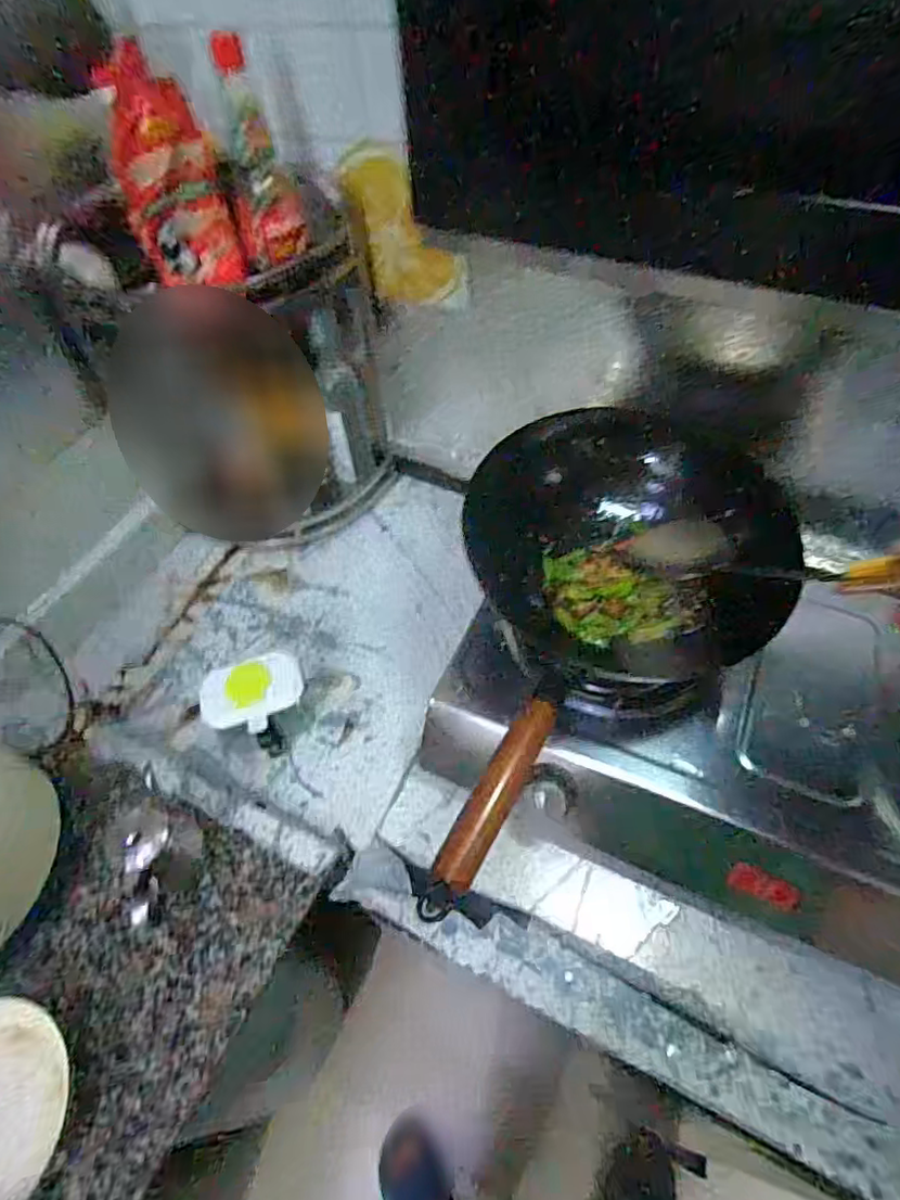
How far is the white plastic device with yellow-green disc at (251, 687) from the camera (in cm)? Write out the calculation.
Opposite edges: (198, 692), (303, 692)
True span: about 12.2 cm
Span in the image = 303 - 198 = 105 px
Focal length: about 630 px
Depth = focal length * true span / span in the image = 630 * 12.2 / 105 = 73.2 cm
